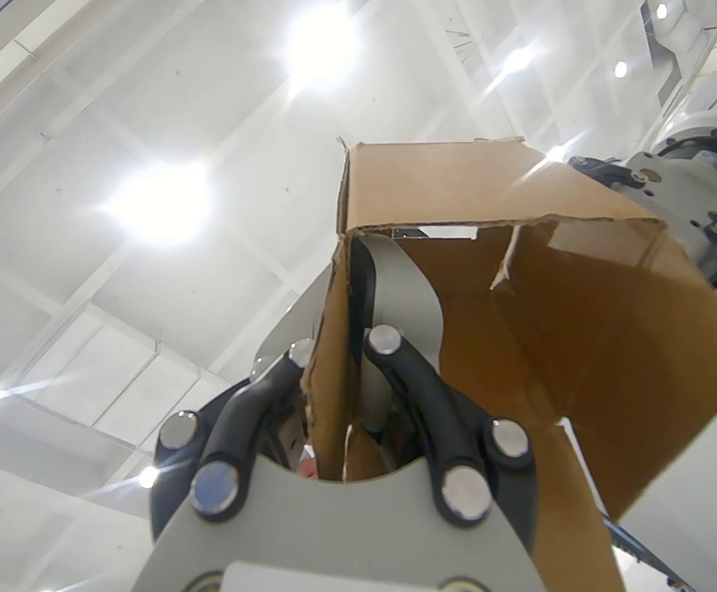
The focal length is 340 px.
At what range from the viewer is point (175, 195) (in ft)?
12.786

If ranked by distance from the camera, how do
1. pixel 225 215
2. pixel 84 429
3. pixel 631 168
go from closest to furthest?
pixel 631 168, pixel 225 215, pixel 84 429

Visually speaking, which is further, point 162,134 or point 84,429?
point 84,429

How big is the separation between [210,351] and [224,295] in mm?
976

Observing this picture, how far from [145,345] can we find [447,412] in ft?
19.362

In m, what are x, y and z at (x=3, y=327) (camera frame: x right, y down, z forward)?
(-4.820, 0.484, 4.161)

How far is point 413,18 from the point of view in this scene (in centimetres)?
332.6

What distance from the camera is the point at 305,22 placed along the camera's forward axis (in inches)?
127.37

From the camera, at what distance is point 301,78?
3451 mm

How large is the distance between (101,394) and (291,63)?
5.511 meters

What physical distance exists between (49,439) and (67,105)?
15.971ft

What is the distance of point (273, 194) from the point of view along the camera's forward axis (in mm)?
3993

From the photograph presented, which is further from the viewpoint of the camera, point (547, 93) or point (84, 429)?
point (84, 429)

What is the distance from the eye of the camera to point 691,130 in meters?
0.225

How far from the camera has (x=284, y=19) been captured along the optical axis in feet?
10.483

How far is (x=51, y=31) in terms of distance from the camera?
2531mm

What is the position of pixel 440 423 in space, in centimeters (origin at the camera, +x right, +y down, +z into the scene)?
(1.8, 2.7, 7.6)

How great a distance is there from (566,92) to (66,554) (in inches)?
377.97

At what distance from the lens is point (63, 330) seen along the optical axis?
4568mm

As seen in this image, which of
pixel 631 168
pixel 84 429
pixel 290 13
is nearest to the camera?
pixel 631 168

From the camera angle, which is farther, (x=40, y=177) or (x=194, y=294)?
(x=194, y=294)

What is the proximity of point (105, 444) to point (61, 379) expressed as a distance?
4.347 ft

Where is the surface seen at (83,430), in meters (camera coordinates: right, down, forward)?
(-4.286, 2.151, 5.134)
